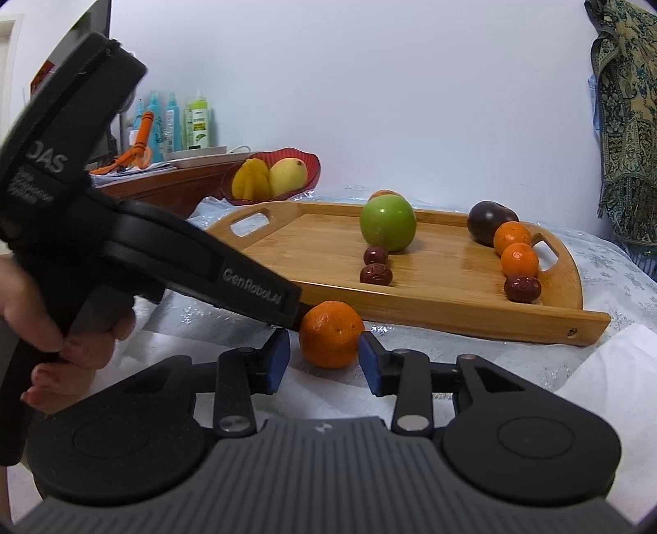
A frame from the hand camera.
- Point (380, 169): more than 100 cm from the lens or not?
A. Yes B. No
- B
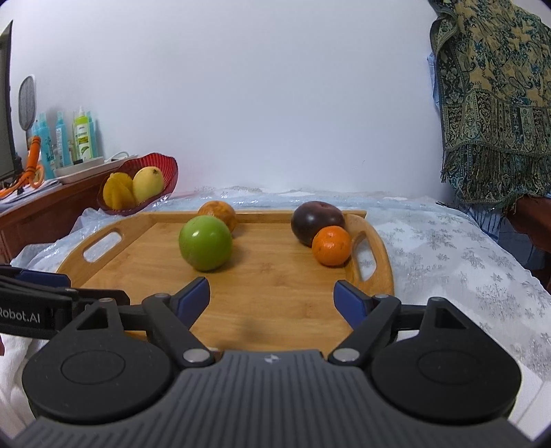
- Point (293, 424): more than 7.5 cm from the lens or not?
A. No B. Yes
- A
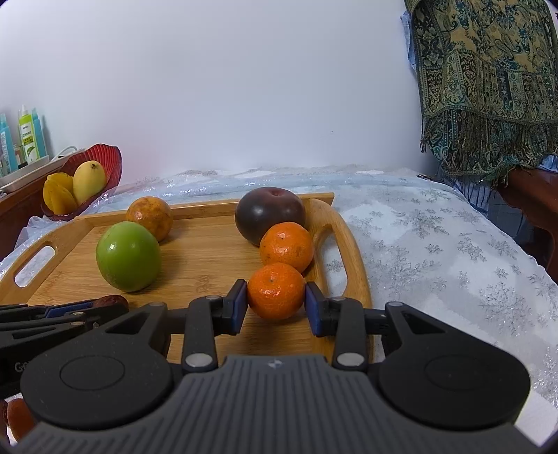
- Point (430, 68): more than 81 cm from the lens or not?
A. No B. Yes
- A
